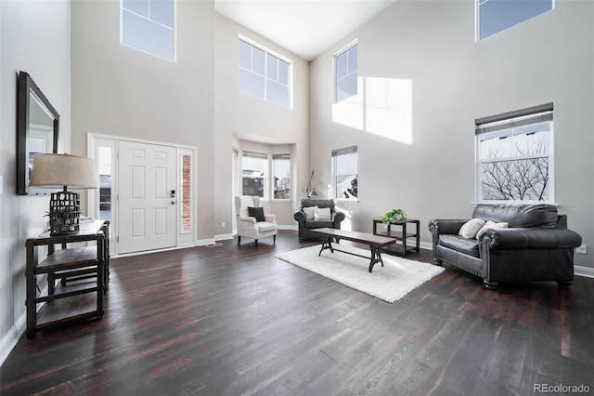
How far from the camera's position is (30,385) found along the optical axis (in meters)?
1.29

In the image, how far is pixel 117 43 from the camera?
3947 millimetres

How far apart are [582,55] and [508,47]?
0.86 m

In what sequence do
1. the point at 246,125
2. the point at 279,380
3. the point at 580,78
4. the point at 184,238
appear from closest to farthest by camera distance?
1. the point at 279,380
2. the point at 580,78
3. the point at 184,238
4. the point at 246,125

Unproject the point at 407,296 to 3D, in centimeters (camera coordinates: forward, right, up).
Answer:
(244, 111, -98)

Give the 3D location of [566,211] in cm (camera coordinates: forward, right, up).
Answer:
(313, 347, -17)

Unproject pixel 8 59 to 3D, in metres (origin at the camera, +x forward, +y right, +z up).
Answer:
(1.65, -1.95, 0.93)

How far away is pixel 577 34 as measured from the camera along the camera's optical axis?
10.1 feet

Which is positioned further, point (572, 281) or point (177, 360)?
point (572, 281)

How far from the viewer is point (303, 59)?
23.0ft

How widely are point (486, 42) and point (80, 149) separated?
21.4ft

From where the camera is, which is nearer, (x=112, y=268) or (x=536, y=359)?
(x=536, y=359)

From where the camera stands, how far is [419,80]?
4.66 meters

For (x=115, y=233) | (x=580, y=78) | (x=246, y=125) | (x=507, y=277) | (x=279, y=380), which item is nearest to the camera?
(x=279, y=380)

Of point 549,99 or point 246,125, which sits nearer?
point 549,99

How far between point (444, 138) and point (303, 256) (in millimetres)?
3213

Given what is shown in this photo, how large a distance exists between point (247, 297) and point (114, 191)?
10.1 ft

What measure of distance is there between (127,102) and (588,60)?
21.3ft

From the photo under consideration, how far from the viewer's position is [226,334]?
1769mm

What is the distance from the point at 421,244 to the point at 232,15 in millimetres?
6282

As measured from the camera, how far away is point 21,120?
1.80 m

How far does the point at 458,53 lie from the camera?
4.19 metres

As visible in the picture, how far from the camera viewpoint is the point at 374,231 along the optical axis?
4.45m
